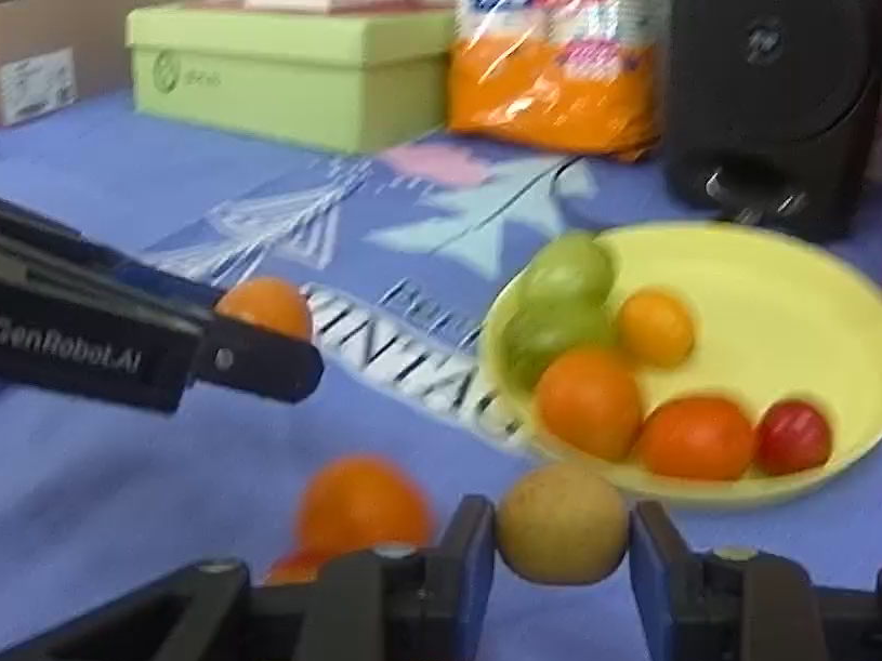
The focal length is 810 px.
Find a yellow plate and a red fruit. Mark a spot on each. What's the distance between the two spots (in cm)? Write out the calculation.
Yellow plate: at (792, 324), depth ≈ 37.7 cm
Red fruit: at (792, 440), depth ≈ 27.7 cm
Offset across the image ≈ 5.1 cm
Depth offset = 37.7 − 27.7 = 10.0 cm
Straight-line distance = √(offset across the image² + depth offset²) = √(5.1² + 10.0²) = 11.2 cm
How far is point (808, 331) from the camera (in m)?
0.370
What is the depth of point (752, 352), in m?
0.356
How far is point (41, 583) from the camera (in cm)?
22.5
